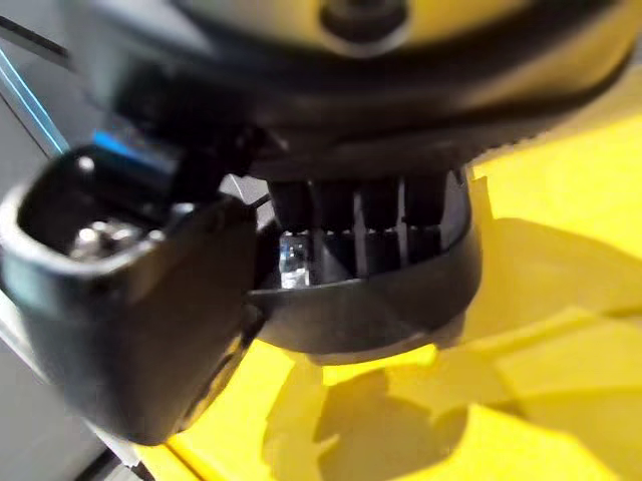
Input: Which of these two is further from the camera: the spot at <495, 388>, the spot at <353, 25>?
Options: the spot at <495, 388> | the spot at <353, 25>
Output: the spot at <495, 388>
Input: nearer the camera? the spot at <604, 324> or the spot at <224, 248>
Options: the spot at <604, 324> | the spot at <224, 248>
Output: the spot at <224, 248>
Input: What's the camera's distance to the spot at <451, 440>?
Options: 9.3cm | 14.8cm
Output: 9.3cm
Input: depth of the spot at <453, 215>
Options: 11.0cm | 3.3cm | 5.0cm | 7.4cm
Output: 11.0cm
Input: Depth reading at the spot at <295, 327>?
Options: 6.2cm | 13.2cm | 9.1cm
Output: 9.1cm
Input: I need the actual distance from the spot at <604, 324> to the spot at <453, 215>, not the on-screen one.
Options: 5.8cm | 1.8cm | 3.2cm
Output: 5.8cm
